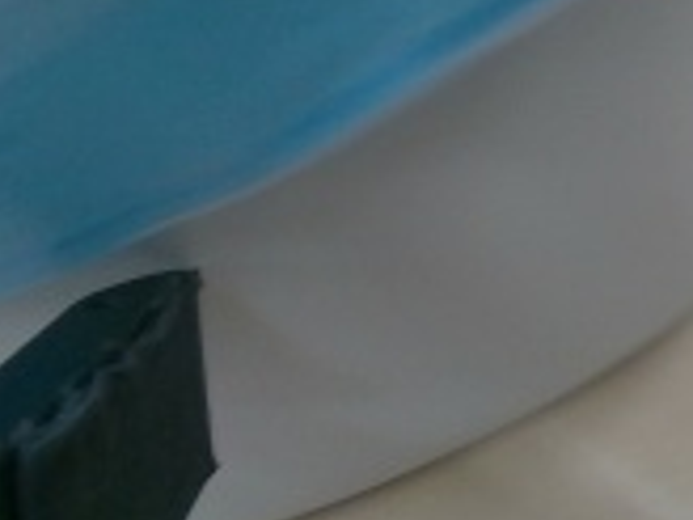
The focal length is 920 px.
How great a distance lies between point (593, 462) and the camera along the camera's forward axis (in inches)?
6.17

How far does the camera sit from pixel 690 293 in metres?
0.170

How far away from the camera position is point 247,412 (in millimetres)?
125

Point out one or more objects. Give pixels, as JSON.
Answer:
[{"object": "white wall", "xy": [521, 205]}]

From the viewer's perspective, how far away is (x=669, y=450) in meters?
0.155

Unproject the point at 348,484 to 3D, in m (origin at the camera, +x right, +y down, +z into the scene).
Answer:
(0.001, 0.036, 0.152)

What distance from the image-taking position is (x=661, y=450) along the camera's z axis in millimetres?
156

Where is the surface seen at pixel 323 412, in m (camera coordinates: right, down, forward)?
(-0.003, 0.022, 0.133)

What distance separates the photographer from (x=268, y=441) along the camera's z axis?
0.132 m

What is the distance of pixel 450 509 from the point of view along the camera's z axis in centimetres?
15.7

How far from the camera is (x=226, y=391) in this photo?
0.121m
